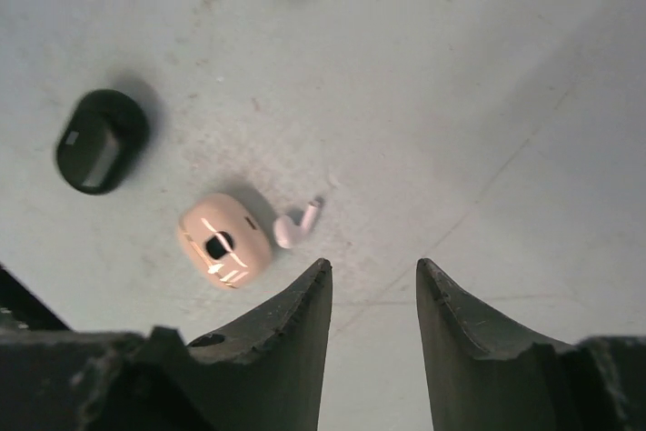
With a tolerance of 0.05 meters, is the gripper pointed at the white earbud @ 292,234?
No

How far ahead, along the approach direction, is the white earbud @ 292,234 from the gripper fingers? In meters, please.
0.055 meters

